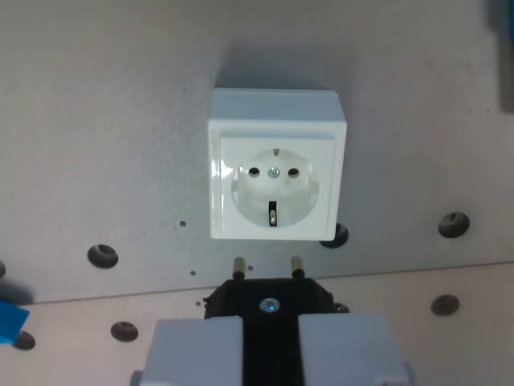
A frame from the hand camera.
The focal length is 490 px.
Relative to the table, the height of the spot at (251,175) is 3.2 cm.
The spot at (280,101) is 2.0 cm above the table.
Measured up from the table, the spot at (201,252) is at 0.0 cm.
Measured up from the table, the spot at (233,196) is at 4.9 cm.
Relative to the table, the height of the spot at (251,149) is 5.0 cm.
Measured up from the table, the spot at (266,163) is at 3.4 cm.
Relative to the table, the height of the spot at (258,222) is 4.9 cm.
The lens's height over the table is 24.7 cm.
